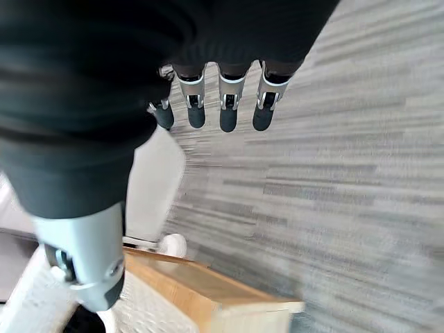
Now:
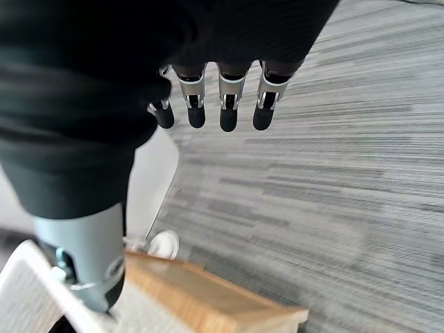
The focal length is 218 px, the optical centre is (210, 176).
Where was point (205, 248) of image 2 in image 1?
[210, 245]
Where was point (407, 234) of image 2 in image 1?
[398, 227]
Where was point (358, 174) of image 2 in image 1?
[351, 170]
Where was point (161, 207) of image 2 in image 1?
[168, 210]
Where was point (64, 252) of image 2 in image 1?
on the gripper
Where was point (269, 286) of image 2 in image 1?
[268, 280]
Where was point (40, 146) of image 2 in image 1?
on the gripper
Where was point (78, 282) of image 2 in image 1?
on the gripper
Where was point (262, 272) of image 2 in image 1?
[262, 266]
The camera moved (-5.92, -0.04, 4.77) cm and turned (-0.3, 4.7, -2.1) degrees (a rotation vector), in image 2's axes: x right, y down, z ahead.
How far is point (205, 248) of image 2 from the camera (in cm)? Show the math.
Match in image 1: (210, 245)
Lens distortion: small
Without the rotation = (210, 245) rotated by (0.3, -4.7, 2.1) degrees = (190, 244)
Shift in x = 190 - 205 = -15 px
Pixels from centre = 190 - 210 = -20 px
Depth = (focal length * move right - pixels from centre * move ahead) / shift = (218 * (-5.92) - (-20) * 4.77) / (-15) = (-1290.56 - (-95.4)) / (-15) = -1195.16 / (-15) = 79.7 cm
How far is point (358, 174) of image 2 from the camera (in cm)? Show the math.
Match in image 1: (351, 170)
Lens distortion: small
Without the rotation = (351, 170) rotated by (0.3, -4.7, 2.1) degrees = (327, 174)
Shift in x = 327 - 358 = -31 px
Pixels from centre = 327 - 210 = 117 px
Depth = (focal length * move right - pixels from centre * move ahead) / shift = (218 * (-5.92) - 117 * 4.77) / (-31) = (-1290.56 - 558.09) / (-31) = -1848.65 / (-31) = 59.6 cm
